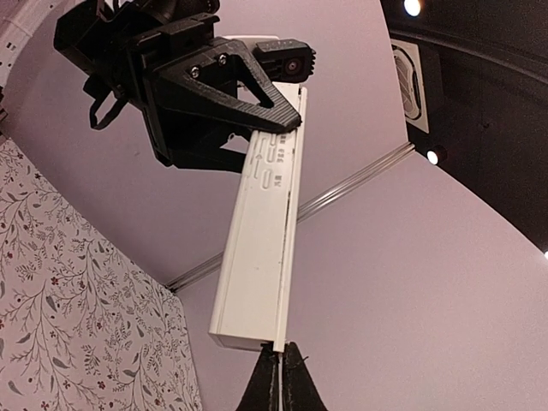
more remote of point [236, 191] and point [456, 369]: Point [236, 191]
shallower of point [42, 263] and point [468, 216]: Point [42, 263]
proximity winner point [229, 132] vs point [450, 204]: Point [229, 132]
